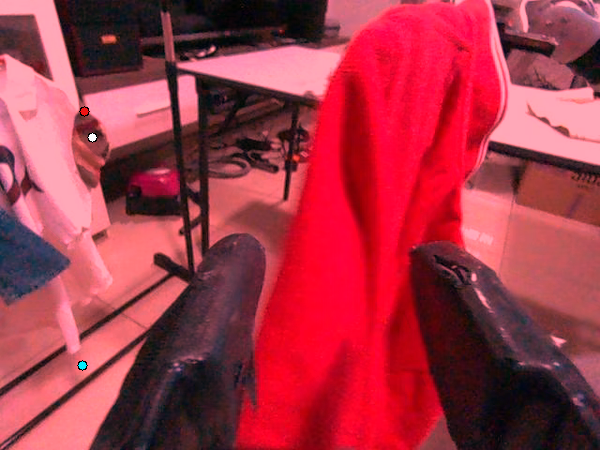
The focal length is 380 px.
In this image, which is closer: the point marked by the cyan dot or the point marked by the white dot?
The point marked by the white dot.
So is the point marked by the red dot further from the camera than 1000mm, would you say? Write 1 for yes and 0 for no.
0
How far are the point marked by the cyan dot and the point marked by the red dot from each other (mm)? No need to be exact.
664mm.
